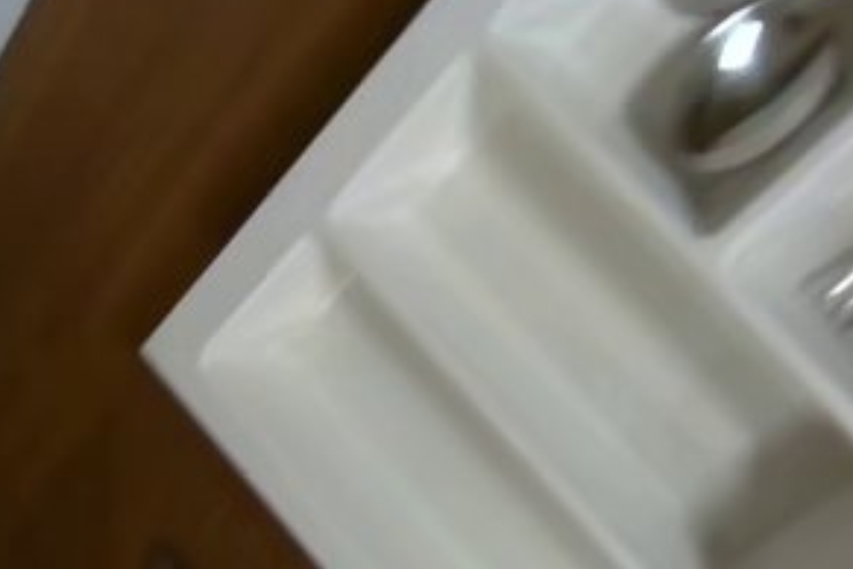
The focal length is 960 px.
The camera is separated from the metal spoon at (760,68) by 29.9 centimetres.
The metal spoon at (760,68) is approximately 4.7 centimetres in width.
